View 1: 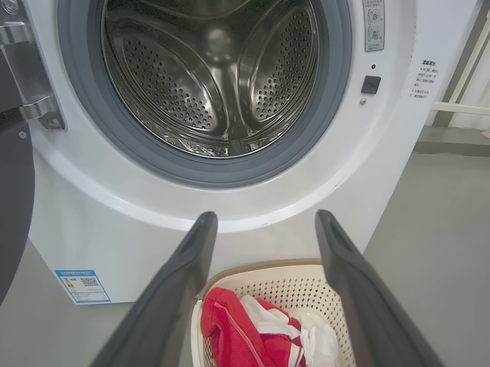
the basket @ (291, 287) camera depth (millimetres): 519
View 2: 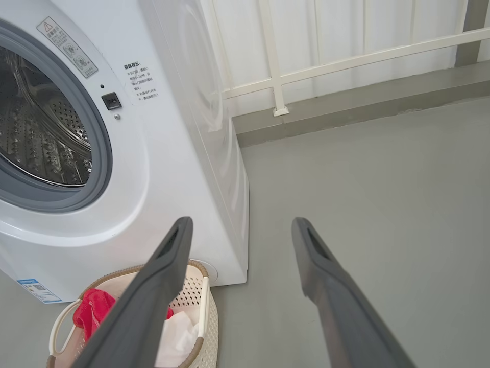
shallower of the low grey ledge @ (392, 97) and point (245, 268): point (245, 268)
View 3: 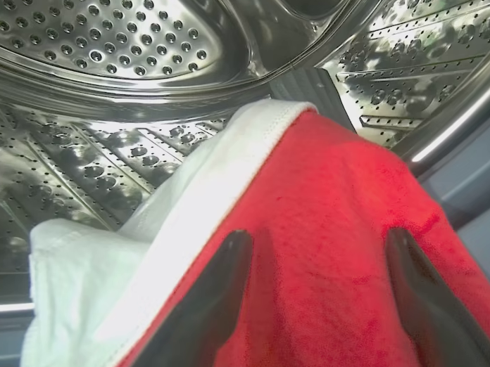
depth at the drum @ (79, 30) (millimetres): 365
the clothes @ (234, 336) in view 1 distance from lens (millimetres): 383
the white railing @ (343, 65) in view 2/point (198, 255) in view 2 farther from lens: white railing @ (343, 65) in view 2
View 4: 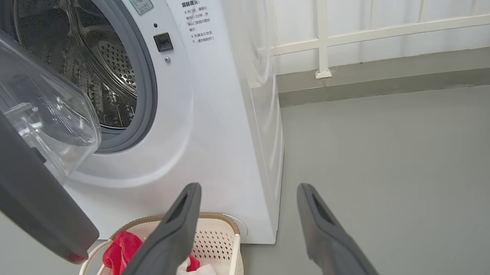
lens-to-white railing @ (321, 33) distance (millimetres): 1214
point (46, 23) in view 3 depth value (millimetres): 358
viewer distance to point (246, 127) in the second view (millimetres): 1304
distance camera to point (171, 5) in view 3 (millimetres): 359
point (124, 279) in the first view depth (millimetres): 493
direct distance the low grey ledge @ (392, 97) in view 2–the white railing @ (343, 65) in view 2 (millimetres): 278
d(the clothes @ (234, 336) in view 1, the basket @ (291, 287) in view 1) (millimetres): 182
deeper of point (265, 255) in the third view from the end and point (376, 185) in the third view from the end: point (376, 185) in the third view from the end
